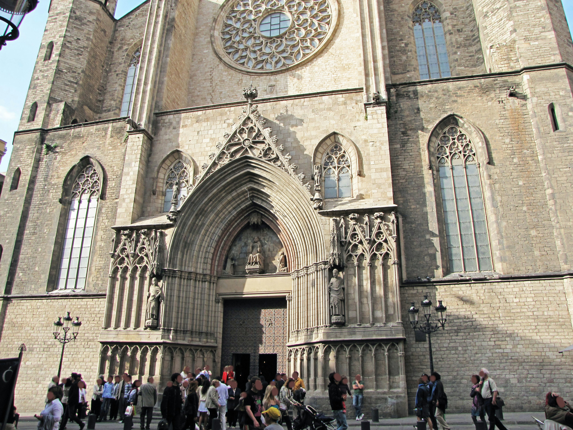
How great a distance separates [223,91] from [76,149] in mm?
6593

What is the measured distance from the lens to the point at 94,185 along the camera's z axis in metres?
17.9

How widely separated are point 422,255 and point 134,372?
947cm

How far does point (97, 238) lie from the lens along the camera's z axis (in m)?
16.9

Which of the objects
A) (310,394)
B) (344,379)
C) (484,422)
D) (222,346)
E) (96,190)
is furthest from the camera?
(96,190)

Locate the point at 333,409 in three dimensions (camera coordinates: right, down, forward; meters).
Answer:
(0.91, 3.77, 8.88)

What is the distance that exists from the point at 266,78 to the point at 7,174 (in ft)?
37.3

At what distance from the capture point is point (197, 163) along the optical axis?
1642 cm

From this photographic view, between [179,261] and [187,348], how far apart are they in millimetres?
2782

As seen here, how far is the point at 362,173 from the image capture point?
14812 millimetres

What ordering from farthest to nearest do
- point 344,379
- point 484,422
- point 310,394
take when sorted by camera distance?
point 310,394 → point 344,379 → point 484,422

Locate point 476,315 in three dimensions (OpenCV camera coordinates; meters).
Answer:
(5.40, 2.85, 13.00)

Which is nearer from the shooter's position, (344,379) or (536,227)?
(344,379)

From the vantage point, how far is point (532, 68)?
49.5 feet

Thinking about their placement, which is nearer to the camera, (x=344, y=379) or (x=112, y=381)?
(x=344, y=379)

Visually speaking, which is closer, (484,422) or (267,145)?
(484,422)

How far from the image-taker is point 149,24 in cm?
1894

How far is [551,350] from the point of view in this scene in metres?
12.3

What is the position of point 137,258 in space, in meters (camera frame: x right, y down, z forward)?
(-4.93, 1.45, 15.09)

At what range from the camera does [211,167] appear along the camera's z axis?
51.4 ft

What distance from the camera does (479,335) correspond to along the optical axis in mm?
12812

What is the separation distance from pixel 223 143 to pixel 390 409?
974 centimetres

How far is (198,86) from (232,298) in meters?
10.3
